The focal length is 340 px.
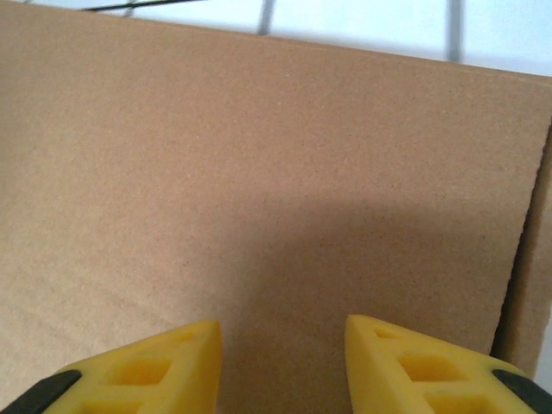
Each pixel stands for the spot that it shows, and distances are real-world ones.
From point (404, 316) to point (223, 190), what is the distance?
7.8 cm

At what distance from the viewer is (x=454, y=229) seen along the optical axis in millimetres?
110

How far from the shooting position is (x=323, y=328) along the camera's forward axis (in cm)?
11.0

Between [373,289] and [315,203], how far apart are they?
0.036 m

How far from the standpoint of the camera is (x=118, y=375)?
0.218ft

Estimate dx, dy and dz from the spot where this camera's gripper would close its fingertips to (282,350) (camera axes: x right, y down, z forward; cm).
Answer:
(0.0, 1.1, 1.8)

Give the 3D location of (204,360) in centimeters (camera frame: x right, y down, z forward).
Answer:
(-1.6, 3.4, 7.6)

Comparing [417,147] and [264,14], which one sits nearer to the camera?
[417,147]

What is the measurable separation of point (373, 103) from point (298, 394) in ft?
0.348

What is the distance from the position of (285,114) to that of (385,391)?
10.5 centimetres

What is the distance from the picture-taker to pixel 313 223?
12.1cm

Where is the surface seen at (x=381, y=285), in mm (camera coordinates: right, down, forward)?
(34, 24, 110)

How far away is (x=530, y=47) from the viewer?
0.151 metres

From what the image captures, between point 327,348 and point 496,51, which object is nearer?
point 327,348

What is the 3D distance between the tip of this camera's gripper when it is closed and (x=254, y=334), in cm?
2.4

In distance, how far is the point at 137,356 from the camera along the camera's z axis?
0.231 ft

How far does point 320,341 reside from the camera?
10.9 centimetres

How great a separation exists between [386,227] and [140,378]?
0.085m

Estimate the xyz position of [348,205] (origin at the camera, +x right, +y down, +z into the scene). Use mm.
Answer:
(26, -2, 120)

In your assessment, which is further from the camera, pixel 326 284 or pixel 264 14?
pixel 264 14

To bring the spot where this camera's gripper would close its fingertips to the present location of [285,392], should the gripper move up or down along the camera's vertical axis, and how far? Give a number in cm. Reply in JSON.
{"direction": "down", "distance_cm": 2.3}

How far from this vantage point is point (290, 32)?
188 millimetres

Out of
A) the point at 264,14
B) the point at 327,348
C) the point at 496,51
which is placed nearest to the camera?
the point at 327,348

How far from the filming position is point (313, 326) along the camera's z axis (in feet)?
0.363

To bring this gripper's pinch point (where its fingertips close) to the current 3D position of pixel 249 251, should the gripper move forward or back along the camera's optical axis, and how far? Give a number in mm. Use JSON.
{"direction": "forward", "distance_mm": 30}

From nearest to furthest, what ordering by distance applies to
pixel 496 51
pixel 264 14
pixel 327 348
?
pixel 327 348 → pixel 496 51 → pixel 264 14

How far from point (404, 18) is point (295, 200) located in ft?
0.395
